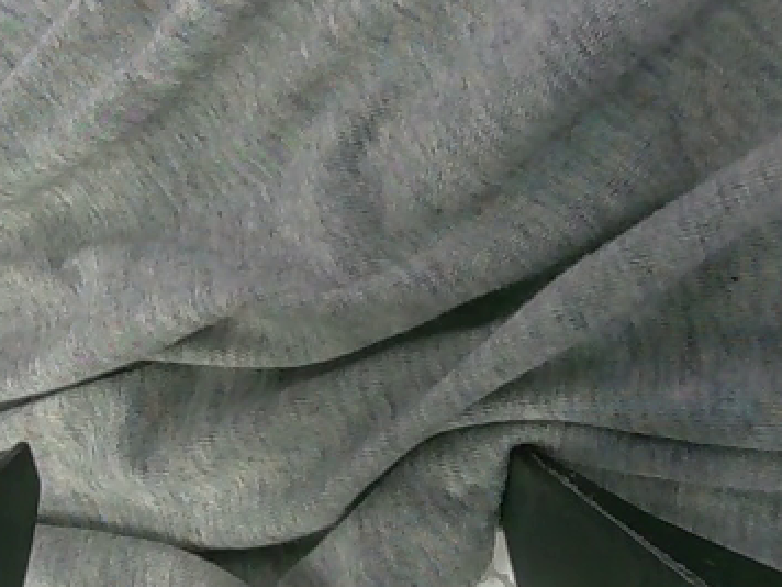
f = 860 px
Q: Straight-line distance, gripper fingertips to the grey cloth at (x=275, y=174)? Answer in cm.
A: 5
